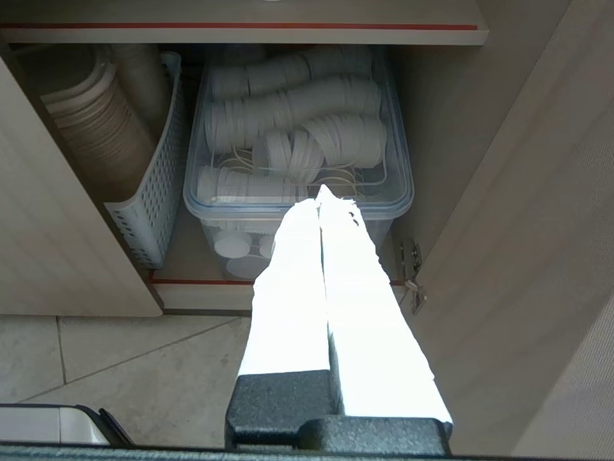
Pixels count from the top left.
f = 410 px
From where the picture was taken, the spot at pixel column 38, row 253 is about 52 cm away.
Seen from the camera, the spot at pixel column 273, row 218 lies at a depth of 54 cm.
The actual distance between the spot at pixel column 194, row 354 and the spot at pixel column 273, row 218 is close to 34 cm.
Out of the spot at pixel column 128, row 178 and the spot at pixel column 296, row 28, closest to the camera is the spot at pixel column 296, row 28.
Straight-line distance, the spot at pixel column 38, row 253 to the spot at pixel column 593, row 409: 61 cm.
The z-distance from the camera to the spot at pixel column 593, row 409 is 29 cm.
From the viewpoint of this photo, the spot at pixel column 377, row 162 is 65 cm away.
